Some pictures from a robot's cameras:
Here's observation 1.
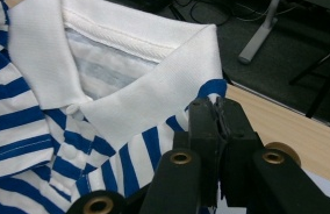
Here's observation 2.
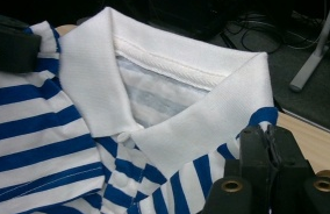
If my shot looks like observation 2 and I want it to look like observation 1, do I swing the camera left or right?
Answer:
Right.
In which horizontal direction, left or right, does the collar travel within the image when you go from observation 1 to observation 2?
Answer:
Right.
